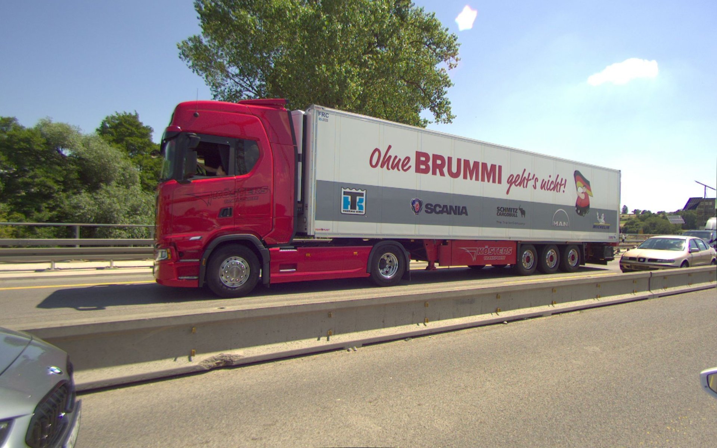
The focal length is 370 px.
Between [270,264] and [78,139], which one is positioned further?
[78,139]

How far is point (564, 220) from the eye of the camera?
13163mm

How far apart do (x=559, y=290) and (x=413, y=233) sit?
3.78 meters

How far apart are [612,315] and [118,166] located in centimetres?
5020

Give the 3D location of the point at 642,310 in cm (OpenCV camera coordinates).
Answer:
(531, 151, 695)

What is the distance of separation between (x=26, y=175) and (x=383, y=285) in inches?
1825

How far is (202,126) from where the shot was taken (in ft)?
23.4

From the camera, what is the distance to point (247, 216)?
24.6ft

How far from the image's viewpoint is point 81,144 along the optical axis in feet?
138

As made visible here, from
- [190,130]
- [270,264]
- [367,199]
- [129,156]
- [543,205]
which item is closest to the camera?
[190,130]

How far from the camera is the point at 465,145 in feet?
34.6

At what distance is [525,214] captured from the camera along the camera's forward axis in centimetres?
1203

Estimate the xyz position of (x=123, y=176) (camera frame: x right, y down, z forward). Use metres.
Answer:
(-29.55, -5.98, 45.60)

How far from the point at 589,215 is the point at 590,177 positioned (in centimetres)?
139

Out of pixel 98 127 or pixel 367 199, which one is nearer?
pixel 367 199

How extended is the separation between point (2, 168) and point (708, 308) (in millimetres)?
58405

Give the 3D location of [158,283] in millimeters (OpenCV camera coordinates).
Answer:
(-4724, 1275, 8545)

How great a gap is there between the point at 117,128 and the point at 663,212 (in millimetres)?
67200

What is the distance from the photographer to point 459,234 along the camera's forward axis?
10.5 meters

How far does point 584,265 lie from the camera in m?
15.0

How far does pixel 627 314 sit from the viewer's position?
6469 mm

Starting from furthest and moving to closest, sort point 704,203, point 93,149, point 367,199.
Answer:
1. point 93,149
2. point 704,203
3. point 367,199
